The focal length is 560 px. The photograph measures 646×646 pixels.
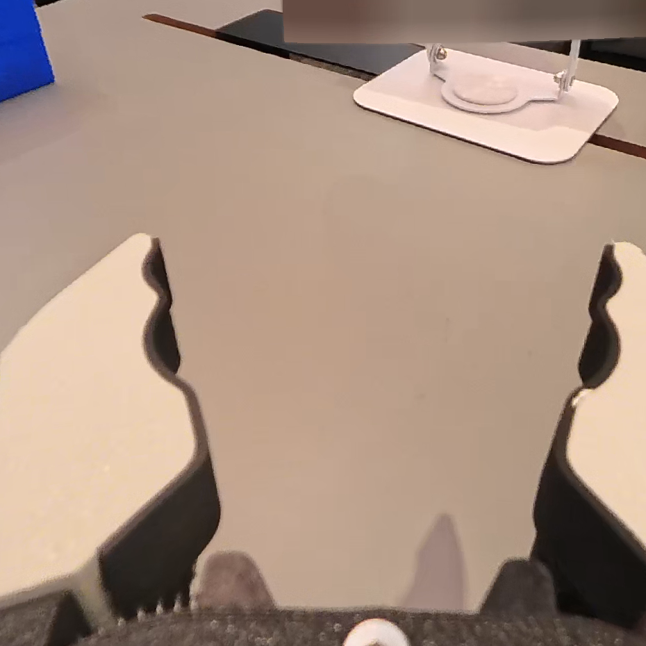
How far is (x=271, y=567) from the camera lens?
0.251 metres

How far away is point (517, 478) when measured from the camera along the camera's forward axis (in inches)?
10.41

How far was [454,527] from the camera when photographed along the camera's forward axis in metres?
0.253

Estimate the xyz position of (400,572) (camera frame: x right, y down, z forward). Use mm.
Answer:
(35, 103, 243)

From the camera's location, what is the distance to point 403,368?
31.4cm

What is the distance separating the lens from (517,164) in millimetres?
440

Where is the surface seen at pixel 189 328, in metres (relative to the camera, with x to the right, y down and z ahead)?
(-0.077, 0.001, 0.350)

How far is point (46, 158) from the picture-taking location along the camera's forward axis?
500mm

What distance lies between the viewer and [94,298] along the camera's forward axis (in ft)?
0.342

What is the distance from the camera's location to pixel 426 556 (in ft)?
0.809

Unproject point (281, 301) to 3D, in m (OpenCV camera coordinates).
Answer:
(-0.023, -0.016, 0.358)

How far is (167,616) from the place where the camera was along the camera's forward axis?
0.186 feet
